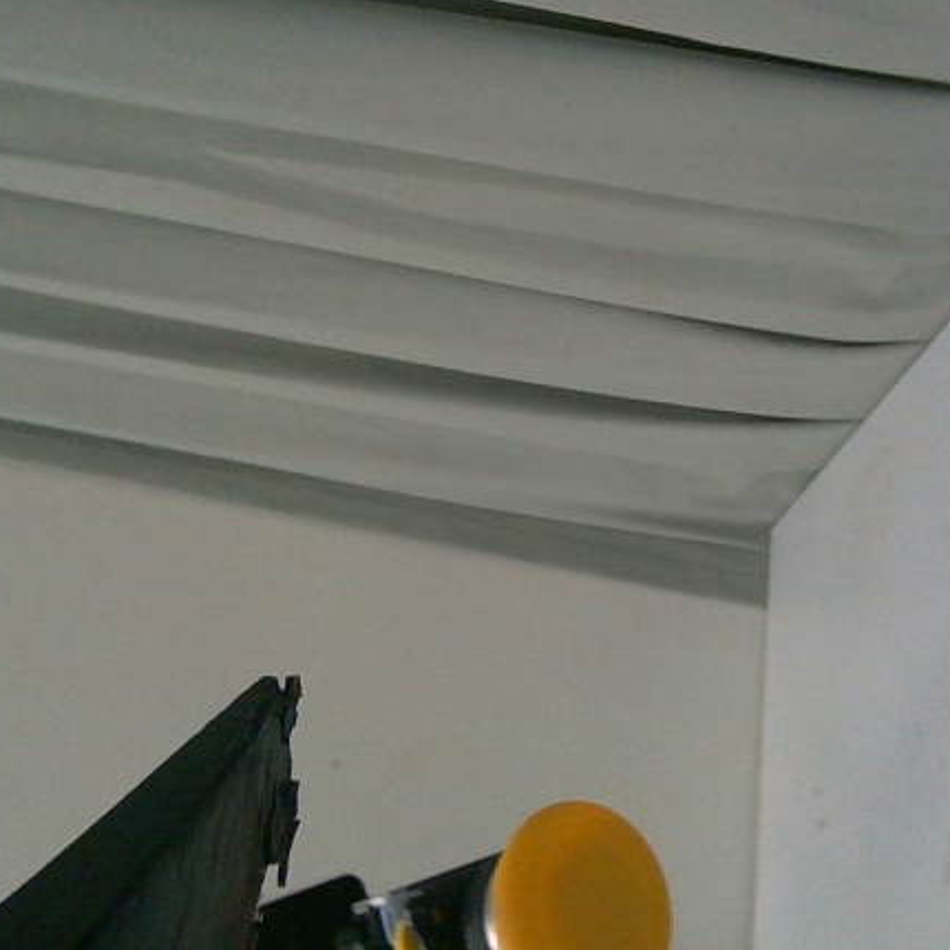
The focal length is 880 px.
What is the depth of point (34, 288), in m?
0.645
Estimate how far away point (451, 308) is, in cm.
64.0
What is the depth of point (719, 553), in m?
0.968
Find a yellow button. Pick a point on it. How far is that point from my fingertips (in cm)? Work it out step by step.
Where the fingertips would meet: pixel (613, 681), depth: about 10.0 cm
Yellow button: pixel (582, 920), depth: about 16.9 cm
Ahead = object depth - fingertip depth = 16.9 - 10.0 = 6.9 cm
Right of the fingertips: about -0.1 cm
Down from the fingertips: about 6.2 cm
Distance = sqrt(ahead^2 + right^2 + down^2) = sqrt(6.9^2 + (-0.1)^2 + 6.2^2) = 9.3 cm
